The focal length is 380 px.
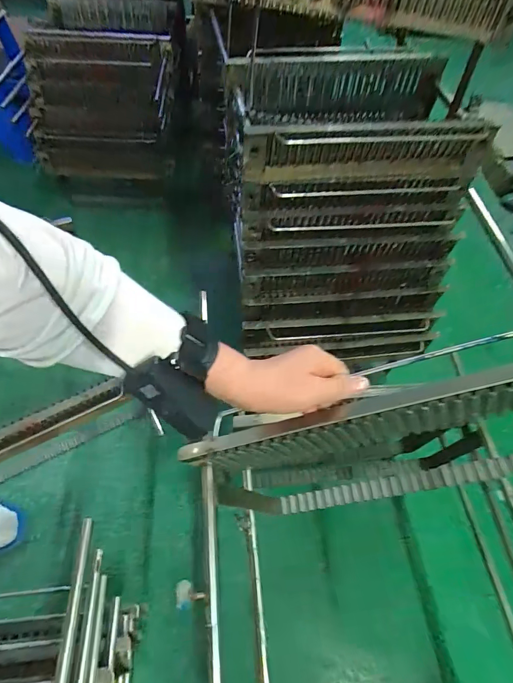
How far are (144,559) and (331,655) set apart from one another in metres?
0.399

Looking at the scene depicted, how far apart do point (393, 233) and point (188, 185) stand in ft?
2.184

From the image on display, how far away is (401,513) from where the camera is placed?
84.3cm

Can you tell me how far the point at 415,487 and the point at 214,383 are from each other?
0.358 metres

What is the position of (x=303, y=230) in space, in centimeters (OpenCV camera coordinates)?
(7.8, -18.3, 62.9)

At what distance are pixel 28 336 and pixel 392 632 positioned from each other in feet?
2.764

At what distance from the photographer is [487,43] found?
0.575m

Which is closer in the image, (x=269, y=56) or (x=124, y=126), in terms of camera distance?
(x=269, y=56)

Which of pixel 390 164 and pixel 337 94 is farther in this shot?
pixel 337 94

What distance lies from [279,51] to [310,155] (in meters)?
0.219

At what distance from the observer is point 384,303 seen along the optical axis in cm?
77.3

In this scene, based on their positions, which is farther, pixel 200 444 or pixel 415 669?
pixel 415 669

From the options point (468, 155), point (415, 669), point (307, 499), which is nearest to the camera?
point (307, 499)

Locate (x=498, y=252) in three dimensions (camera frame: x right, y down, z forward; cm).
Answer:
(46.0, -16.8, 72.1)

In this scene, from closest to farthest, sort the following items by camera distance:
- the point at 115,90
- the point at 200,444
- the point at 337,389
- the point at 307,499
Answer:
the point at 337,389 → the point at 200,444 → the point at 307,499 → the point at 115,90

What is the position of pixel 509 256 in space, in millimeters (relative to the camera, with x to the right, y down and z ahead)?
(483, -163, 726)

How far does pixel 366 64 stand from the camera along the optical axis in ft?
2.152

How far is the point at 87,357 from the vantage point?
0.275m

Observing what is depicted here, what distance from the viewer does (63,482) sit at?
2.706 ft

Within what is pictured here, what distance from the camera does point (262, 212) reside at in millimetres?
623

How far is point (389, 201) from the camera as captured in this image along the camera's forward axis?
0.631 m

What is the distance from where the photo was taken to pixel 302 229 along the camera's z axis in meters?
0.621

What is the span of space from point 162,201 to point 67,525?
0.919 m
